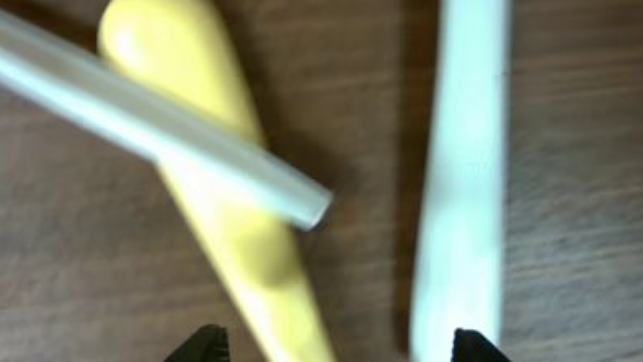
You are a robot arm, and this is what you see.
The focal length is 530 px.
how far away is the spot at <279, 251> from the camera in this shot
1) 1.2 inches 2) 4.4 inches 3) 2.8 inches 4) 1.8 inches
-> 2) 4.4 inches
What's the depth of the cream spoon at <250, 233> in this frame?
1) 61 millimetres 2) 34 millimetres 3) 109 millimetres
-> 3) 109 millimetres
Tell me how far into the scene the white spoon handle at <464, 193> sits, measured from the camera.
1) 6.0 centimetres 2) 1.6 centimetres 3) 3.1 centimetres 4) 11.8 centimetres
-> 4) 11.8 centimetres
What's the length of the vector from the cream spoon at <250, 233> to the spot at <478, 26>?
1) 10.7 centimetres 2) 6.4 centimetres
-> 2) 6.4 centimetres
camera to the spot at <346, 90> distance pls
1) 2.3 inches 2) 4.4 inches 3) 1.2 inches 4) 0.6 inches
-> 2) 4.4 inches
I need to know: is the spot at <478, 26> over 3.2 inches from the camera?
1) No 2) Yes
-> 2) Yes
